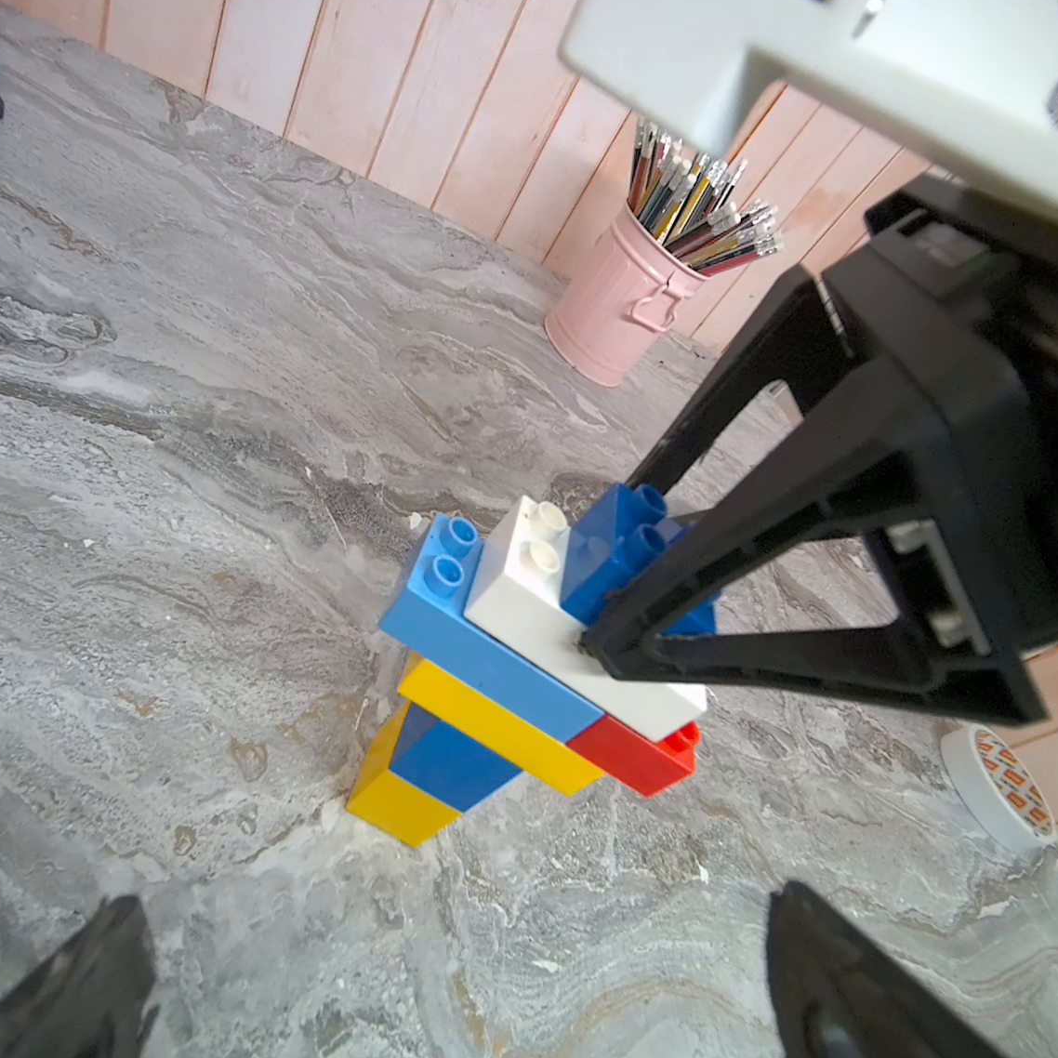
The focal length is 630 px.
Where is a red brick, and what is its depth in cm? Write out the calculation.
Pixel: (630, 762)
Edge pixels: (571, 750), (694, 763)
Size in the image = sqrt((694 - 571)^2 + (763 - 750)^2) = 124 px
Real size ≈ 3.0 cm
Depth = focal length * real size / size in the image = 630 * 3.0 / 124 = 15.2 cm
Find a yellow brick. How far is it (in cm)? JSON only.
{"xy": [402, 810], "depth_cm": 22.0}
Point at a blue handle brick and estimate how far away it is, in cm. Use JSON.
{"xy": [444, 762], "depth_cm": 19.3}
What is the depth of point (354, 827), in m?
0.232
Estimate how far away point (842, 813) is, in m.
0.383
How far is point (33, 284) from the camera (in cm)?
29.7
